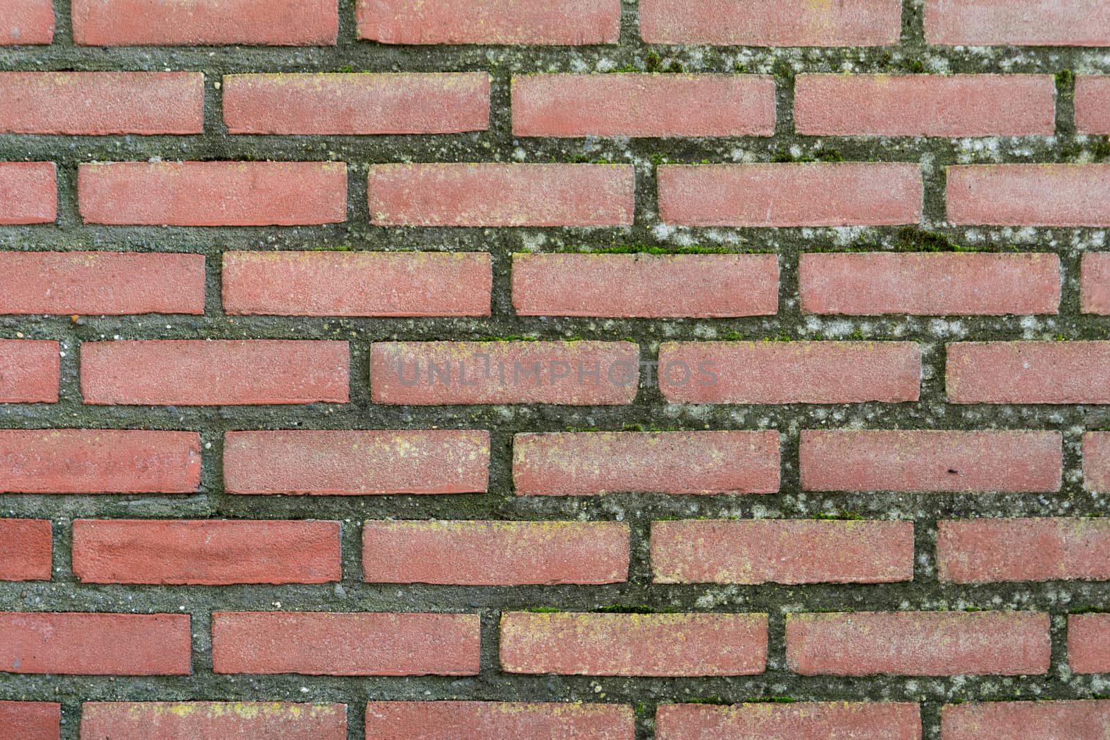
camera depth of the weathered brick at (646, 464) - 0.627m
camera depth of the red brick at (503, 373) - 0.624m
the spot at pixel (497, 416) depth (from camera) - 0.628m
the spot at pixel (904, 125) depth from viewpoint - 0.626m
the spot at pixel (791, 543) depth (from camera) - 0.629m
